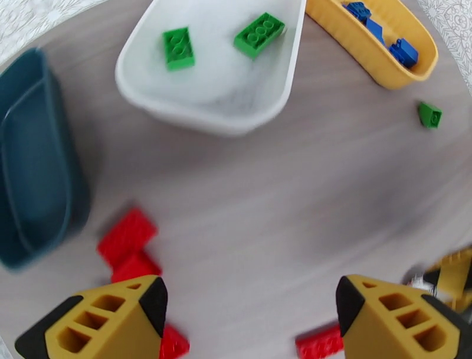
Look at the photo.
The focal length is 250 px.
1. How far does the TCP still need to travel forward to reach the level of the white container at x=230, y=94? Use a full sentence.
The approach-axis offset between the TCP and the white container at x=230, y=94 is 21.4 cm.
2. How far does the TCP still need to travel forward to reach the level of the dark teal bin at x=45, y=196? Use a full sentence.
The approach-axis offset between the TCP and the dark teal bin at x=45, y=196 is 11.7 cm.
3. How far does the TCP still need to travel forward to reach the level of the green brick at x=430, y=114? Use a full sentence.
The approach-axis offset between the TCP and the green brick at x=430, y=114 is 23.2 cm.
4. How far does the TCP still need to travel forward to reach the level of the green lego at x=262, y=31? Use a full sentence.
The approach-axis offset between the TCP and the green lego at x=262, y=31 is 24.5 cm.
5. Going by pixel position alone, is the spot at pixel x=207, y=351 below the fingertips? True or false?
True.
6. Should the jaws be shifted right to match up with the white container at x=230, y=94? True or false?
false
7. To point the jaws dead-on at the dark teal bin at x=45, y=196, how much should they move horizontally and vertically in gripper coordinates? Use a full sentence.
In gripper coordinates, pointing the fingers straight at the dark teal bin at x=45, y=196 calls for a shift of 22.8 cm left and 3.4 cm down.
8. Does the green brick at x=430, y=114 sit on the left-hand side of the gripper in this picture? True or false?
false
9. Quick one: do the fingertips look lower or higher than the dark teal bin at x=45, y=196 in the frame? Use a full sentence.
The fingertips are lower in the frame.
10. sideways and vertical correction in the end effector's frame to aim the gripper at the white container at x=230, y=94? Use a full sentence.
In the gripper's frame, pointing the fingers straight at the white container at x=230, y=94 calls for a shift of 1.5 cm left and 4.1 cm up.
